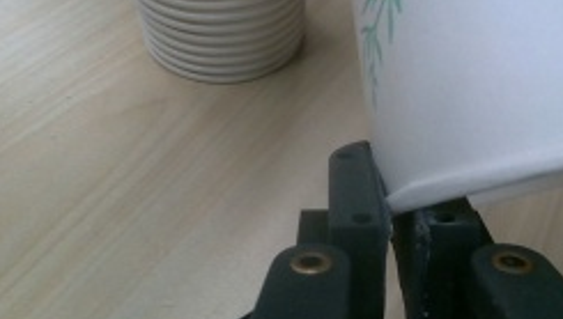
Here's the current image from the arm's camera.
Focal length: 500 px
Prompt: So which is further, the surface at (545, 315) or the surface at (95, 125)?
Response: the surface at (95, 125)

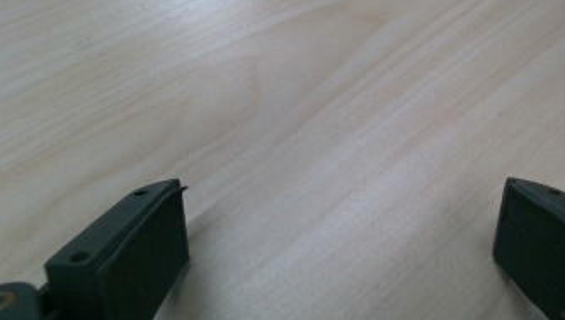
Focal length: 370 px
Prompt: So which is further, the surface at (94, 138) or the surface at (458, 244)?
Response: the surface at (94, 138)

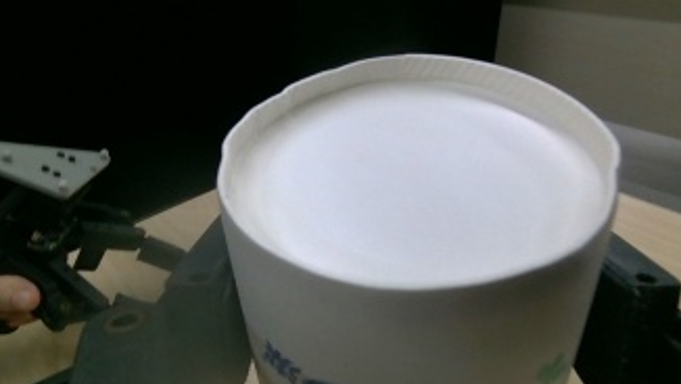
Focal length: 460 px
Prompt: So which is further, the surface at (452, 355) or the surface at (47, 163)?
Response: the surface at (47, 163)

